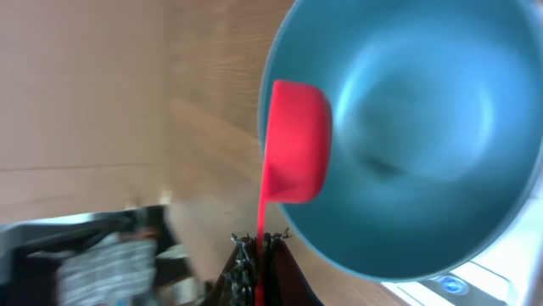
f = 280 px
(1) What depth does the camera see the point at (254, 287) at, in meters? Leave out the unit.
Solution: 0.062
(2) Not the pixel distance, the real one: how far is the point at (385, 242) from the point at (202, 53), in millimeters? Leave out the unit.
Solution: 552
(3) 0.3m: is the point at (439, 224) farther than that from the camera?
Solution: No
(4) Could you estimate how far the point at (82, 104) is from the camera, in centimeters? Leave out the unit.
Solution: 75.3
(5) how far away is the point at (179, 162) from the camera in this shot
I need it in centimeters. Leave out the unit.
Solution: 77.4
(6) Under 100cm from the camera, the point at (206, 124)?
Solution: Yes
